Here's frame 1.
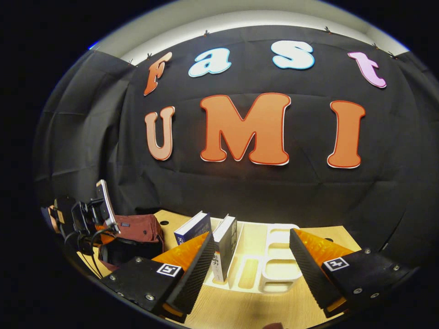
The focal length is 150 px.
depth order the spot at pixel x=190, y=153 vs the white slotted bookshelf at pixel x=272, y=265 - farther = the spot at pixel x=190, y=153
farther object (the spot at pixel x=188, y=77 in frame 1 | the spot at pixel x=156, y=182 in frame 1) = the spot at pixel x=156, y=182 in frame 1
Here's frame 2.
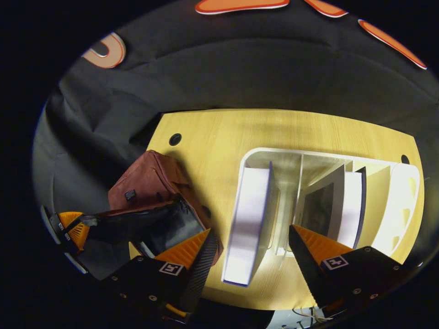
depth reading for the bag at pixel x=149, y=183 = 14 inches
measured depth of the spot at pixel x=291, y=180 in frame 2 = 12 inches
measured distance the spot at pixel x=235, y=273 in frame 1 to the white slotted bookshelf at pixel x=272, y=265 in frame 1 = 7 inches
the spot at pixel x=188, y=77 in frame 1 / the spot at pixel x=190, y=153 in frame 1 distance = 18 inches
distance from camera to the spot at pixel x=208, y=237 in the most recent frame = 5 inches
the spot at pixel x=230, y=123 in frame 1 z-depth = 22 inches
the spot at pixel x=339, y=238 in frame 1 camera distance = 16 inches
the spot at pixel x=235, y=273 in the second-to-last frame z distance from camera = 14 inches
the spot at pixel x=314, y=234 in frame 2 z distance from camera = 4 inches
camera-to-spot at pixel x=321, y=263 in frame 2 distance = 2 inches
